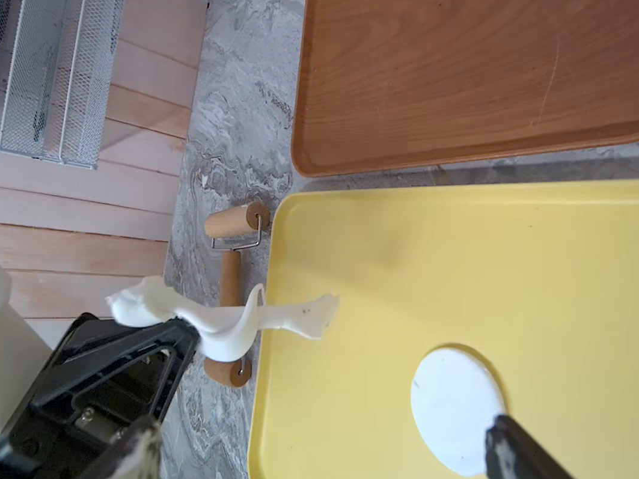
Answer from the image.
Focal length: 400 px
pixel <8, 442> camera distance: 18.2 centimeters
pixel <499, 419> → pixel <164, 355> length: 17.2 centimeters
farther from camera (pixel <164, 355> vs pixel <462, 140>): pixel <462, 140>
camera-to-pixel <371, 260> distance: 32.1 centimeters
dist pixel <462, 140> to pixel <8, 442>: 28.1 centimeters
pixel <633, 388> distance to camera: 18.6 centimeters
